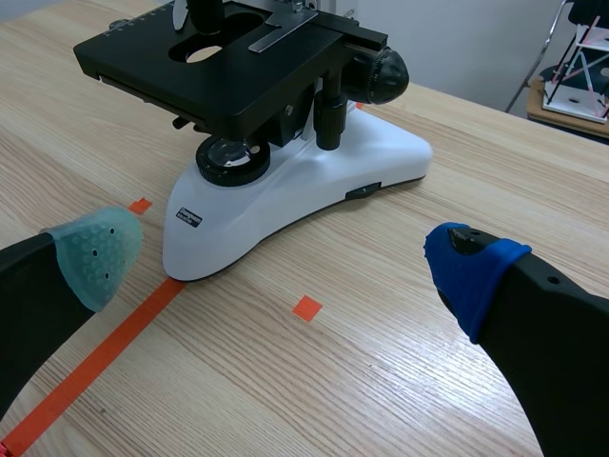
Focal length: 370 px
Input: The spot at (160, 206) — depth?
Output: 40.2cm.
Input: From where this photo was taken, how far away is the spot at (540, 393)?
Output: 7.7cm.
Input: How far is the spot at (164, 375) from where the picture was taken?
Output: 29.1cm.
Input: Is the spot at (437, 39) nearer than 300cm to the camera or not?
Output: Yep.
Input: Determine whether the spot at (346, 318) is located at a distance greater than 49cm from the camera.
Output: Nope.
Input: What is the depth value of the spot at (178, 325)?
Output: 31.7cm.
